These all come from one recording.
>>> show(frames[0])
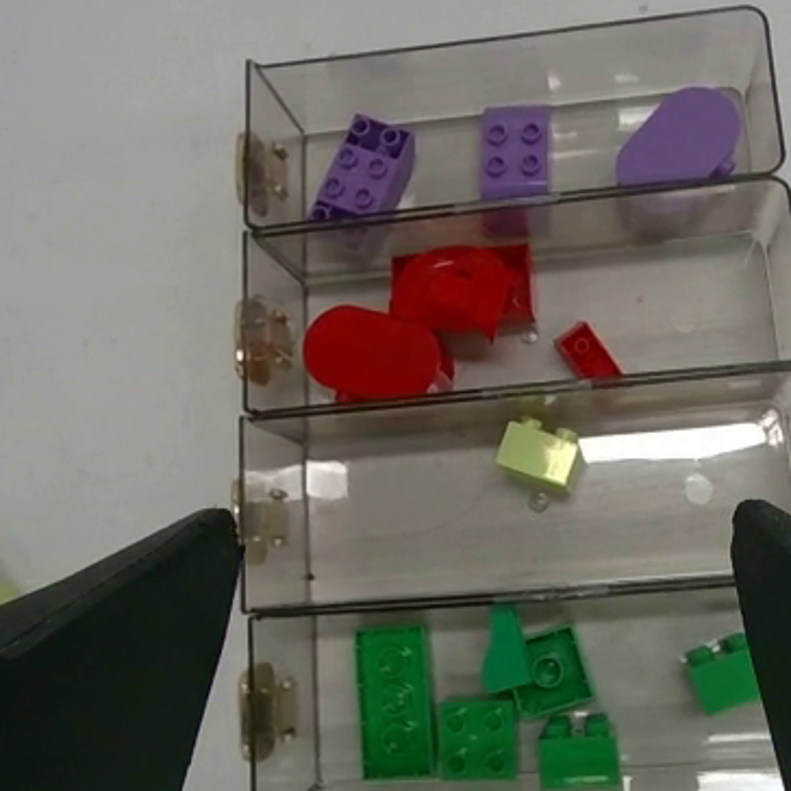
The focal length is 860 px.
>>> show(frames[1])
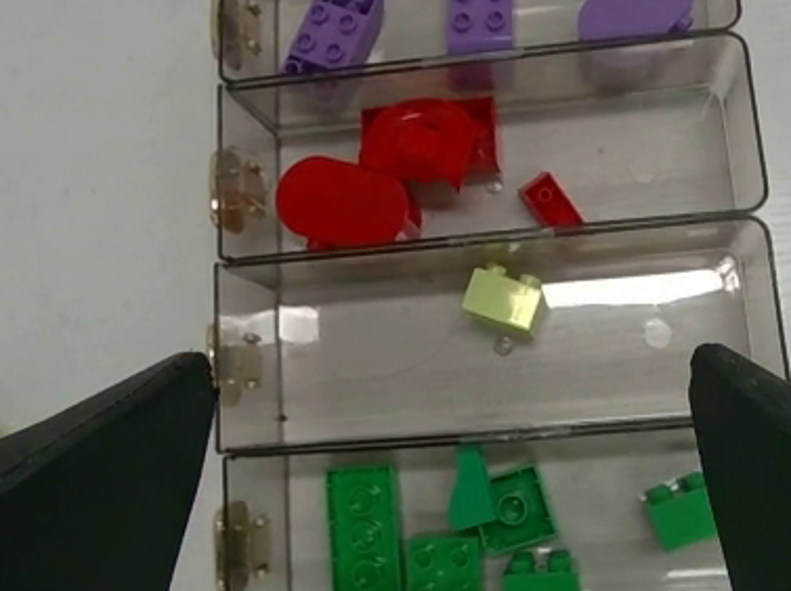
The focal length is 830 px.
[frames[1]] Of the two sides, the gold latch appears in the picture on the left.
